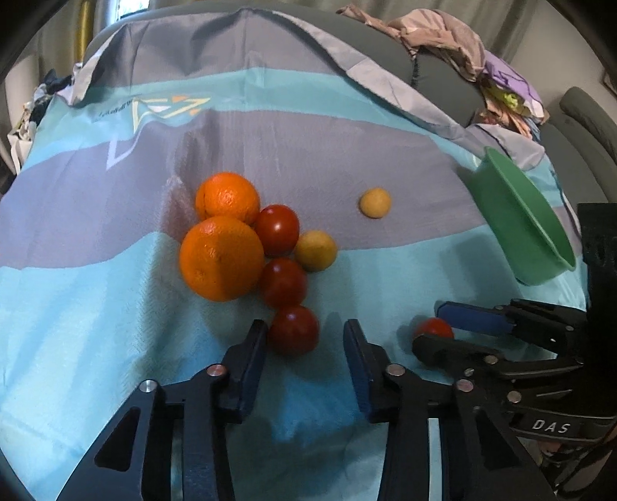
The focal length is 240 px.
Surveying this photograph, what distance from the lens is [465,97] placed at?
1.371 feet

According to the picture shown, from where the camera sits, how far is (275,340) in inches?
4.36

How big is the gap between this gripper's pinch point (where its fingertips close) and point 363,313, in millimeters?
40

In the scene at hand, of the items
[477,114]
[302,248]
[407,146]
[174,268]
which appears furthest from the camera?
[477,114]

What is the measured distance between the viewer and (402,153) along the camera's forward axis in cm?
24.3

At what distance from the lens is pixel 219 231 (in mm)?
109

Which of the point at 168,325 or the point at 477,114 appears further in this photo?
the point at 477,114

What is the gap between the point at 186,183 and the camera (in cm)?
13.9

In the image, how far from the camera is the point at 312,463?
7.8 centimetres

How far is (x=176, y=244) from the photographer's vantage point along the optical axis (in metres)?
0.119

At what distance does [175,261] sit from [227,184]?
0.054 meters

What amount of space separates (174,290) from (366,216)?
0.508 ft

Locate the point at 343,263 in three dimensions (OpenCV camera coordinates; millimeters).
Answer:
(25, -1, 165)

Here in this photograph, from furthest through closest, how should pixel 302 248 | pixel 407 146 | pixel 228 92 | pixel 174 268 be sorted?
pixel 228 92 → pixel 407 146 → pixel 302 248 → pixel 174 268

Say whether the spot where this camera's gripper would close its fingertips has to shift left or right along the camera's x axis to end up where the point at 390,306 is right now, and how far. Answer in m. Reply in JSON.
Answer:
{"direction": "right", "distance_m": 0.057}

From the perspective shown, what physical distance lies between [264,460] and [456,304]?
5.99 inches

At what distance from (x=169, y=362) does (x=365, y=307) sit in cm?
11.9

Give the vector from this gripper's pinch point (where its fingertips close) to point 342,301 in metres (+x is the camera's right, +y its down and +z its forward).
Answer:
(0.022, -0.011, 0.018)

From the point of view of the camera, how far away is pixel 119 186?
0.494ft

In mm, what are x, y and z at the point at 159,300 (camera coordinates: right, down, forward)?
(-72, 18, 99)

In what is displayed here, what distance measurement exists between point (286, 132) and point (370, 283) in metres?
0.167

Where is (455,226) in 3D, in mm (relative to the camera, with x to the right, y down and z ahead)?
(144, -37, 198)

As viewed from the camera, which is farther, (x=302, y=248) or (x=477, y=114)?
(x=477, y=114)

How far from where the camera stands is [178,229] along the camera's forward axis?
0.124 m

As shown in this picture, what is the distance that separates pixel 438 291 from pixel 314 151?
0.170 meters

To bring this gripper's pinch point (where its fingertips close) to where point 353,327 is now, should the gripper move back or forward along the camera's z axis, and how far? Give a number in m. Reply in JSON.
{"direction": "back", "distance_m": 0.021}

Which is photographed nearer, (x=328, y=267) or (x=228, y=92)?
(x=328, y=267)
